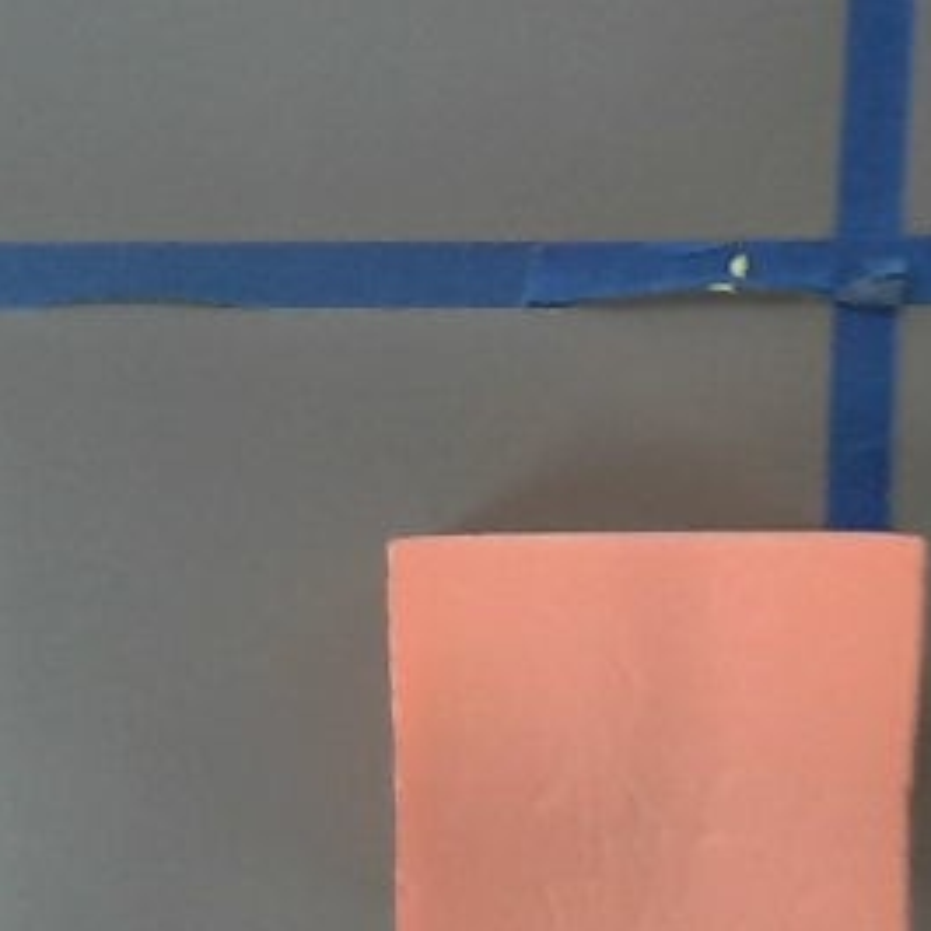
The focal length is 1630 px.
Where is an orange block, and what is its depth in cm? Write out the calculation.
Position in the image: (656, 726)
Endpoints: (397, 798), (908, 798)
Apparent span = 908 - 397 = 511 px
True span ≈ 5.7 cm
Distance from the camera = focal length · true span / apparent span = 1630 · 5.7 / 511 = 18.2 cm
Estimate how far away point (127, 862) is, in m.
0.246
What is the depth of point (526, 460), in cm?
24.1
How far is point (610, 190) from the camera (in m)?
0.239
